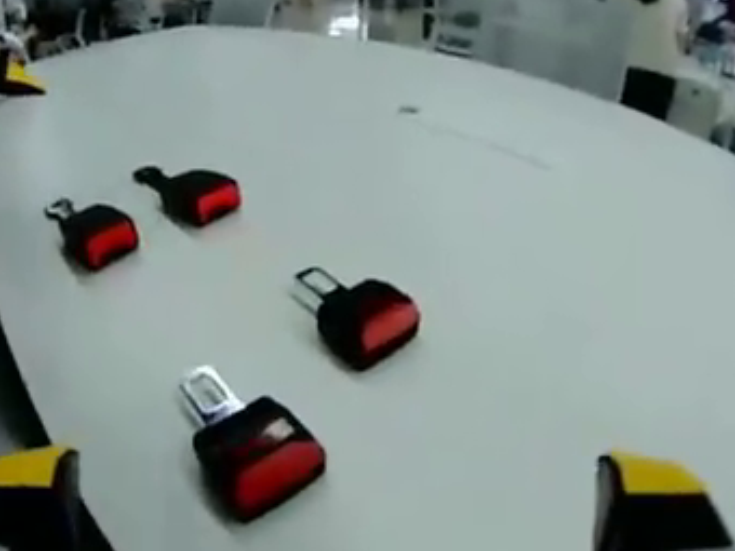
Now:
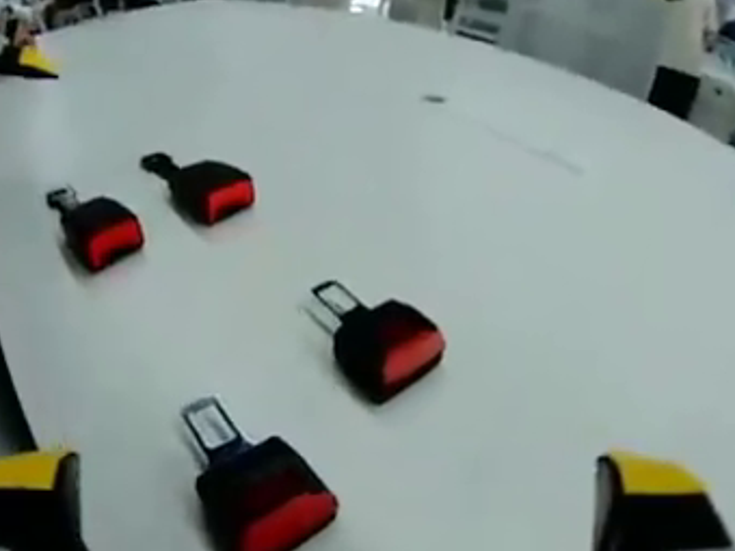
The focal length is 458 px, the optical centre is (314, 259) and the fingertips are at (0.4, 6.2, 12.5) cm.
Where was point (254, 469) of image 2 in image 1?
[246, 425]
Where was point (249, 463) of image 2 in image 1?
[241, 420]
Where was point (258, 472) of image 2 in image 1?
[249, 427]
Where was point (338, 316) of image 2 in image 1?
[320, 296]
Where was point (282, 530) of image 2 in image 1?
[274, 479]
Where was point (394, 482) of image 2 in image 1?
[377, 439]
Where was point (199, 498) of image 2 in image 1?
[196, 456]
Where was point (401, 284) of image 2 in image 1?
[379, 269]
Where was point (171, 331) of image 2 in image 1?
[167, 318]
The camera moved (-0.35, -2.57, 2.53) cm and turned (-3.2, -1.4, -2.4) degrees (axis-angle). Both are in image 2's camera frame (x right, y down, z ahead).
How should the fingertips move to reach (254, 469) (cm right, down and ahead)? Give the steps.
Same point in image 1: (246, 425)
Lens distortion: too large to triangulate
Depth by eye ≈ 18.0 cm
Right of the camera ≈ -2.6 cm
Down from the camera ≈ 9.0 cm
Offset = (right, down, depth) - fingertips = (-2.6, 9.0, 18.0) - (0.4, 6.2, 12.5) = (-3.0, 2.8, 5.5) cm
Is that point where the fingertips would close? no
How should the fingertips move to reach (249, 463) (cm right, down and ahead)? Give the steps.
Same point in image 1: (241, 420)
Lens distortion: too large to triangulate
Depth by eye ≈ 18.2 cm
Right of the camera ≈ -2.8 cm
Down from the camera ≈ 8.8 cm
Offset = (right, down, depth) - fingertips = (-2.8, 8.8, 18.2) - (0.4, 6.2, 12.5) = (-3.2, 2.6, 5.7) cm
Is that point where the fingertips would close? no
